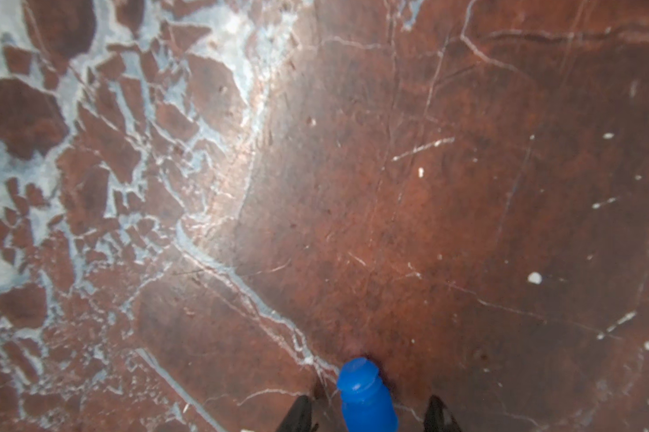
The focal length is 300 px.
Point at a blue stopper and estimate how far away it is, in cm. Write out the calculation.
Pixel: (368, 410)
Edge pixels: (341, 411), (390, 395)
Size in the image = sqrt((390 - 341)^2 + (411 - 395)^2) = 52 px
True size ≈ 1.5 cm
Depth = focal length * true size / size in the image = 300 * 1.5 / 52 = 8.7 cm
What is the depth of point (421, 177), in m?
0.090
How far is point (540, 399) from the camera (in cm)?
10.2
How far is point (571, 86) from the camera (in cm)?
8.5
